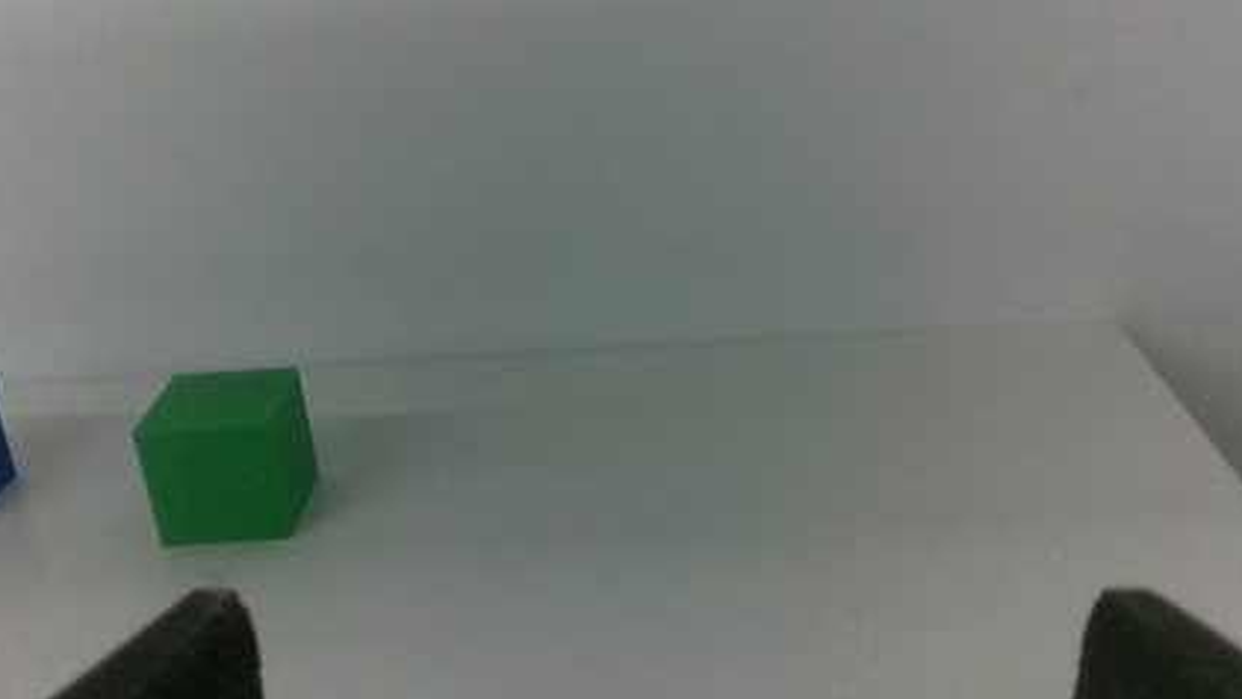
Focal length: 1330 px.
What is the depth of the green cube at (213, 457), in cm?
52.0
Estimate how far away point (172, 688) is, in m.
0.096
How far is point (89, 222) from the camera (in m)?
0.646
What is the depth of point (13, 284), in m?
0.662
